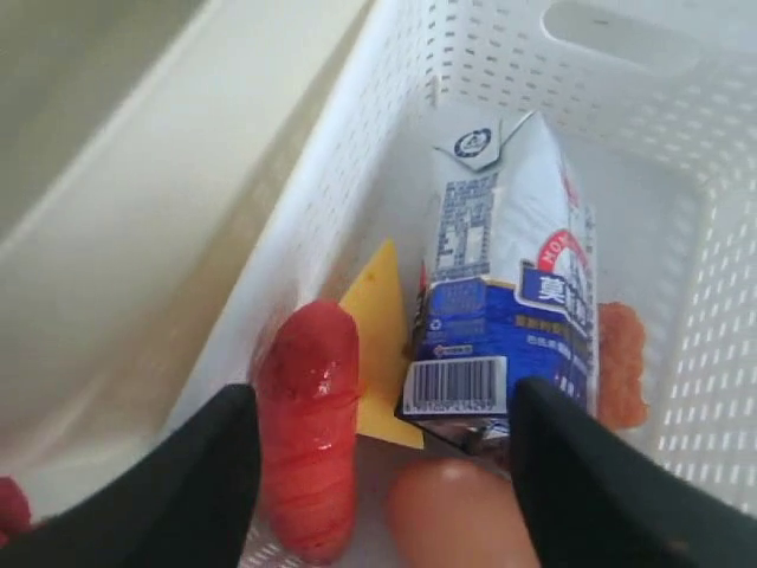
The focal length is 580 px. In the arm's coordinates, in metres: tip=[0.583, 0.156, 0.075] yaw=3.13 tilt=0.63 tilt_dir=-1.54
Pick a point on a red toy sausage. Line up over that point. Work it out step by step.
Red toy sausage: pixel (310, 427)
Going straight down, the gripper lands at: (383, 424)
Gap right in the image ≈ -0.020 m
Gap up in the image ≈ 0.000 m
Image right, in the arm's axes = (cos(yaw), sin(yaw)) = (cos(3.13), sin(3.13)) = (-1.000, 0.012)
Image up, in the arm's axes = (-sin(yaw), cos(yaw)) = (-0.012, -1.000)
Move = gap right × image right + gap up × image up = -0.020 × (-1.000, 0.012) + 0.000 × (-0.012, -1.000) = (0.020, 0.000) m
Target = tip + move = (0.583, 0.156) + (0.020, 0.000) = (0.603, 0.156) m
Length of the move = √(0.020² + 0.000²) = 0.02000 m
Already lined up (within 0.02 m)? 0.02000 ≥ 0.02, so no
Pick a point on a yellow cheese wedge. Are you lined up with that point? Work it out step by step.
Yellow cheese wedge: pixel (385, 343)
Going straight down, the gripper lands at: (383, 424)
Gap right in the image ≈ 0.000 m
Gap up in the image ≈ 0.026 m
Image right, in the arm's axes = (cos(yaw), sin(yaw)) = (cos(3.13), sin(3.13)) = (-1.000, 0.012)
Image up, in the arm's axes = (-sin(yaw), cos(yaw)) = (-0.012, -1.000)
Move = gap right × image right + gap up × image up = 0.000 × (-1.000, 0.012) + 0.026 × (-0.012, -1.000) = (0.000, -0.026) m
Target = tip + move = (0.583, 0.156) + (0.000, -0.026) = (0.583, 0.130) m
Length of the move = √(0.000² + (-0.026)²) = 0.026 m
Lined up (within 0.02 m)? 0.026 ≥ 0.02, so no
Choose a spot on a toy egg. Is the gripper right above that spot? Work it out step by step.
Toy egg: pixel (455, 515)
Going straight down, the gripper lands at: (383, 424)
Gap right in the image ≈ 0.021 m
Gap up in the image ≈ -0.025 m
Image right, in the arm's axes = (cos(yaw), sin(yaw)) = (cos(3.13), sin(3.13)) = (-1.000, 0.012)
Image up, in the arm's axes = (-sin(yaw), cos(yaw)) = (-0.012, -1.000)
Move = gap right × image right + gap up × image up = 0.021 × (-1.000, 0.012) + (-0.025) × (-0.012, -1.000) = (-0.021, 0.025) m
Target = tip + move = (0.583, 0.156) + (-0.021, 0.025) = (0.562, 0.181) m
Length of the move = √((-0.021)² + 0.025²) = 0.033 m
Lined up (within 0.02 m)? 0.033 ≥ 0.02, so no
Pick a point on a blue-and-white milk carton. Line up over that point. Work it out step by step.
Blue-and-white milk carton: pixel (509, 272)
Going straight down, the gripper lands at: (383, 424)
Gap right in the image ≈ 0.036 m
Gap up in the image ≈ 0.042 m
Image right, in the arm's axes = (cos(yaw), sin(yaw)) = (cos(3.13), sin(3.13)) = (-1.000, 0.012)
Image up, in the arm's axes = (-sin(yaw), cos(yaw)) = (-0.012, -1.000)
Move = gap right × image right + gap up × image up = 0.036 × (-1.000, 0.012) + 0.042 × (-0.012, -1.000) = (-0.037, -0.042) m
Target = tip + move = (0.583, 0.156) + (-0.037, -0.042) = (0.546, 0.114) m
Length of the move = √((-0.037)² + (-0.042)²) = 0.056 m
Already lined up (within 0.02 m)? 0.056 ≥ 0.02, so no
